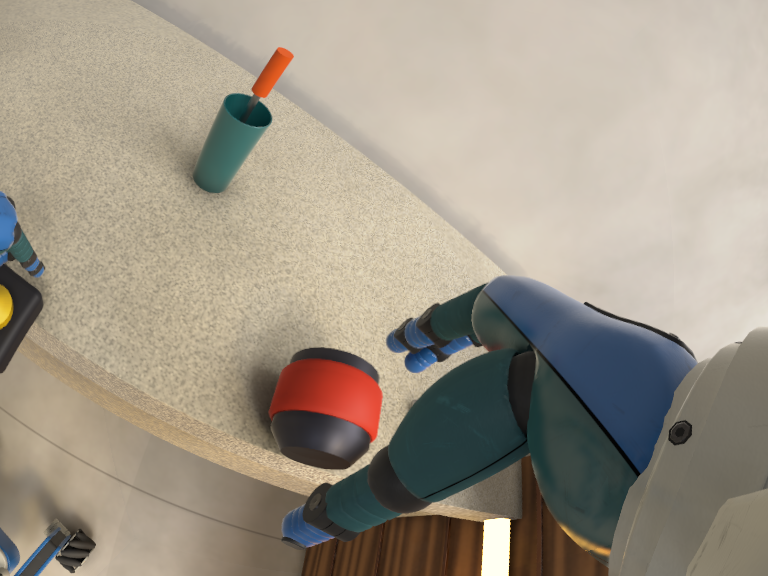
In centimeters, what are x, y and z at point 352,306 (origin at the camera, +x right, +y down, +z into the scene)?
(-4.6, 2.7, 54.3)

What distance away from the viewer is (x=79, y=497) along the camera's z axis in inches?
24.63

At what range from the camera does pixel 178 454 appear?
34.98 inches

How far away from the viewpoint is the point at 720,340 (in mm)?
1171

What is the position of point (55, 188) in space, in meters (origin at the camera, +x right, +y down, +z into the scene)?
(-0.384, -0.116, 0.299)

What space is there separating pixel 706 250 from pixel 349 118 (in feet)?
3.80

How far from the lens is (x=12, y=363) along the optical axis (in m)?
0.64

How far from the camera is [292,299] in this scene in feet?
1.56

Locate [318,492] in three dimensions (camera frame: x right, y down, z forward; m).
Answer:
(-0.023, 0.072, 0.115)

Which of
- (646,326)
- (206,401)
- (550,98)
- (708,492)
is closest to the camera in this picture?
(708,492)

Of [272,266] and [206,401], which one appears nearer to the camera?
[206,401]

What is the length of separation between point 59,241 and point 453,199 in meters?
0.84

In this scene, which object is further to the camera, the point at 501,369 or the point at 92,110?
the point at 92,110

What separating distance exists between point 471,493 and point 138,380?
0.49 metres

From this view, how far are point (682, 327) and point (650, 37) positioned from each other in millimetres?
1135

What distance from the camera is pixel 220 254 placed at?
16.94 inches

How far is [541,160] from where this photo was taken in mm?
792

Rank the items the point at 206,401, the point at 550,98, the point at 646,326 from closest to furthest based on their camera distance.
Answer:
the point at 646,326 < the point at 206,401 < the point at 550,98

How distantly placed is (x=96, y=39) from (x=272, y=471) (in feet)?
2.77

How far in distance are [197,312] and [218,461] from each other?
0.39 metres

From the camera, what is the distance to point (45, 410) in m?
0.67

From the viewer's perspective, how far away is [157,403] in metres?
0.31
